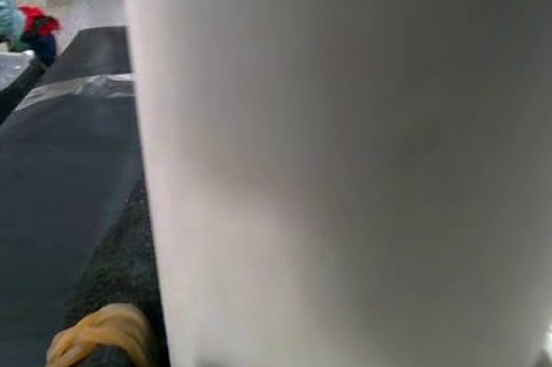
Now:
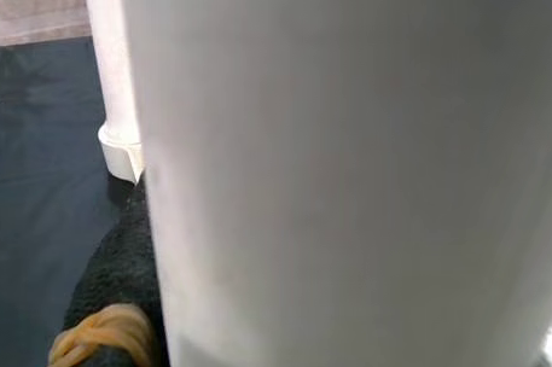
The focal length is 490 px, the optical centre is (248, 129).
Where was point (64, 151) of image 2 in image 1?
hidden
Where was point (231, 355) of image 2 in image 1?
moved
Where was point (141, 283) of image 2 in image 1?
on the gripper
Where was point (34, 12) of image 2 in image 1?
hidden
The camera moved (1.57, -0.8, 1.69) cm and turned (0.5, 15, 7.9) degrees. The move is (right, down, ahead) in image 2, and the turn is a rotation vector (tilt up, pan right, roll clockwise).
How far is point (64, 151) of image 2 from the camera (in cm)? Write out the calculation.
In image 1: hidden, so can't triangulate
Estimated depth ≈ 44.5 cm
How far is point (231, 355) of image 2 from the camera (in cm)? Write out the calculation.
In image 1: it moved, so can't triangulate
Estimated depth ≈ 6.9 cm
